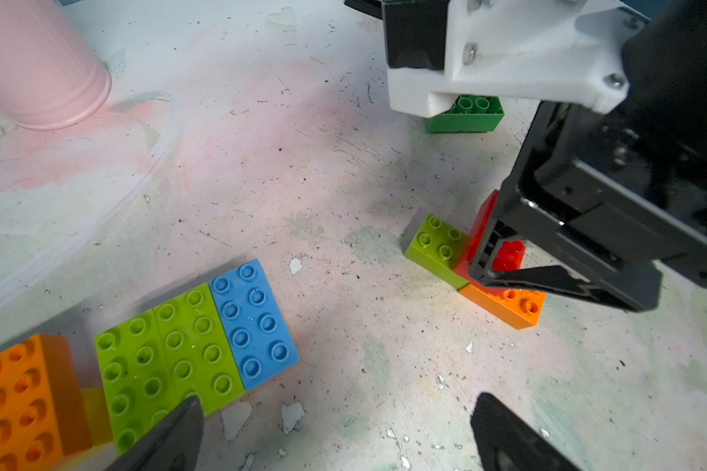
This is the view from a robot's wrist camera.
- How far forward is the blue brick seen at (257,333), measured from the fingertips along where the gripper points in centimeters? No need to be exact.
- 6 centimeters
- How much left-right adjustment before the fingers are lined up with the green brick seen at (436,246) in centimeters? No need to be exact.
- right: 7 centimeters
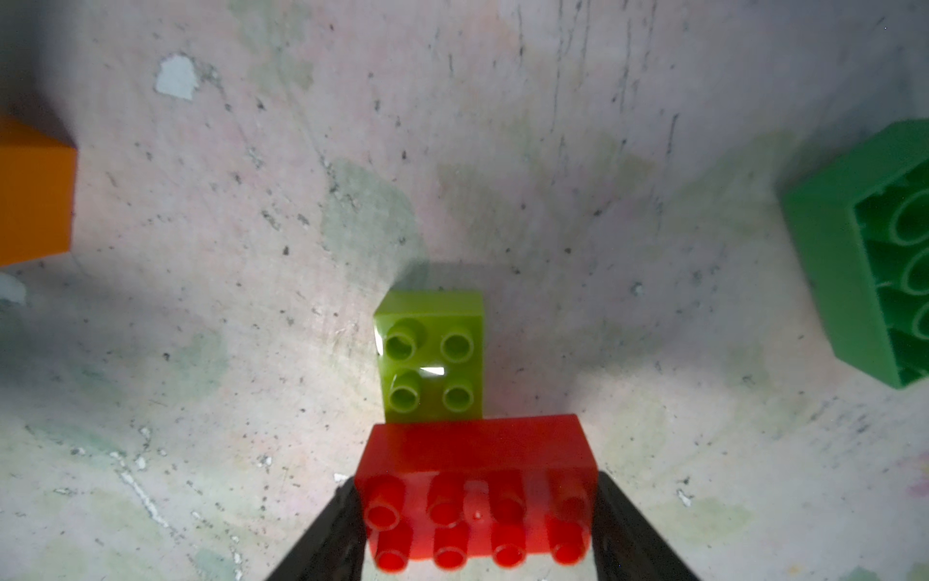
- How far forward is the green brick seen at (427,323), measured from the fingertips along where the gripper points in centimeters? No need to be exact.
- 1 centimeter
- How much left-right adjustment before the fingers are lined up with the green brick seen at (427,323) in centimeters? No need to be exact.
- left: 1 centimeter
